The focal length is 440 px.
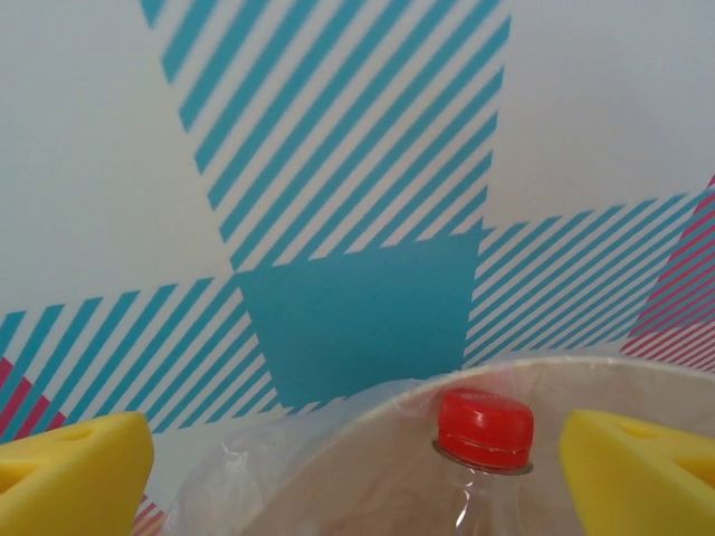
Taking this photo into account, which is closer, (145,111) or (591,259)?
(145,111)

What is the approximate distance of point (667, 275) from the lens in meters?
0.189

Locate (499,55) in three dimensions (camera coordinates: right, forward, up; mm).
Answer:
(40, 116, 57)

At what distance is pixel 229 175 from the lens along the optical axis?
4.94 inches

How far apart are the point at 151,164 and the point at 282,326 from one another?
0.251 feet

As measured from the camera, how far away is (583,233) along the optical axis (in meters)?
0.164

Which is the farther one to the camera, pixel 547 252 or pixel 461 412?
pixel 547 252

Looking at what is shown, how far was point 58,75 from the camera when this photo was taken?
0.102 meters

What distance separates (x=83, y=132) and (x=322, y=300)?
0.091 m

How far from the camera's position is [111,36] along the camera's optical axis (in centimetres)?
9.9

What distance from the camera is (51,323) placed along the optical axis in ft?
0.489

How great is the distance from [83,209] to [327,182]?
2.78 inches

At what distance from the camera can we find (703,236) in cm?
17.7

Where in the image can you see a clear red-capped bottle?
(484, 431)

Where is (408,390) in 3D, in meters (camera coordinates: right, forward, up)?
(0.020, 0.153, -0.042)

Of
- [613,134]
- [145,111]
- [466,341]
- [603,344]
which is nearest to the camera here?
[145,111]

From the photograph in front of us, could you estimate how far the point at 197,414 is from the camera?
0.197 metres

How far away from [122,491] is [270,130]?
0.091m
